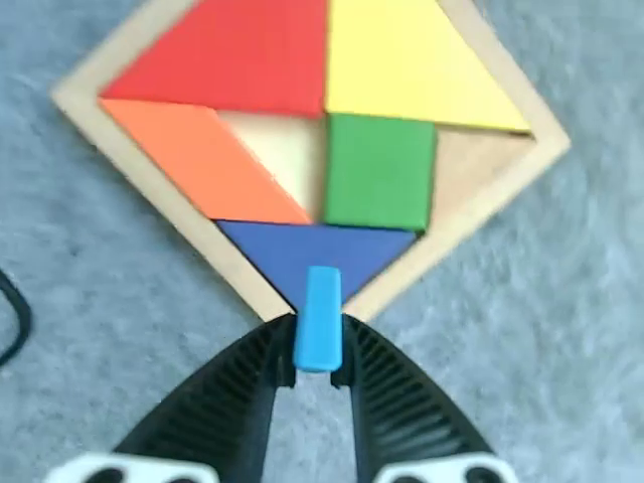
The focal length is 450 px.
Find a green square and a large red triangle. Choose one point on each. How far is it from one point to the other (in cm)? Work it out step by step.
Green square: at (379, 170), depth ~ 14.9 cm
Large red triangle: at (231, 55), depth ~ 14.0 cm
Difference in the image plane ~ 5.7 cm
Depth difference = 14.9 - 14.0 = 0.9 cm
Distance = sqrt(difference in the image plane**2 + depth difference**2) = sqrt(5.7**2 + 0.9**2) = 5.8 cm
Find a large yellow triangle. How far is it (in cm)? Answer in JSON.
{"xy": [412, 66], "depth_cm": 14.4}
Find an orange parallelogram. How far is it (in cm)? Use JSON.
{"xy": [195, 162], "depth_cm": 14.5}
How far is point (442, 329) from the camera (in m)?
0.169
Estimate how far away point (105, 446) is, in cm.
16.3
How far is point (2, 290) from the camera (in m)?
0.153
